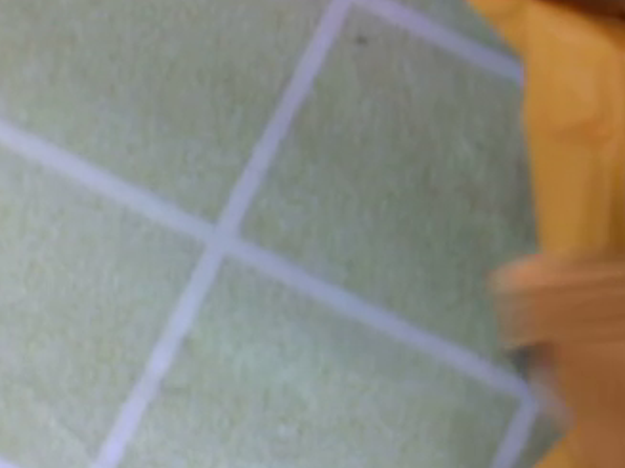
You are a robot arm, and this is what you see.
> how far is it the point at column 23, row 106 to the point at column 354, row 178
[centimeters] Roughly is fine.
My estimate is 5 cm.
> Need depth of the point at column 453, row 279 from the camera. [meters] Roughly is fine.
That's 0.17 m.
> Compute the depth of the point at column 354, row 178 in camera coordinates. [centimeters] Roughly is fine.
17 cm.
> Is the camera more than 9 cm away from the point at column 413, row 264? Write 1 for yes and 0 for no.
1
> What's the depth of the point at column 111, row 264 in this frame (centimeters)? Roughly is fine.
Close to 17 cm.
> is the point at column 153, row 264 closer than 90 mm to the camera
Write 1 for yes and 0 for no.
0
